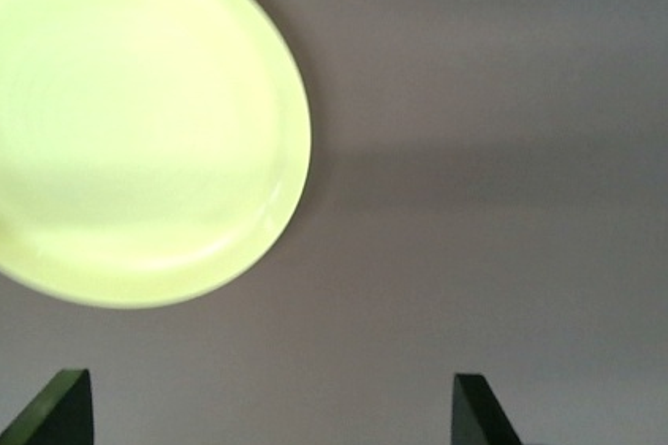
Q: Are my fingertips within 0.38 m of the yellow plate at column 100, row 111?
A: yes
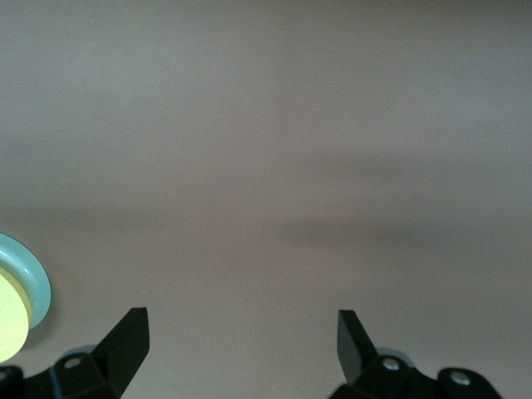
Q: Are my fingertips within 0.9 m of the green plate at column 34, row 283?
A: yes
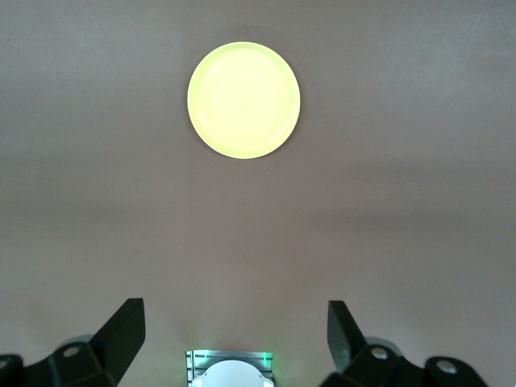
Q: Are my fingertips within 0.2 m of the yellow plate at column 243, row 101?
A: no
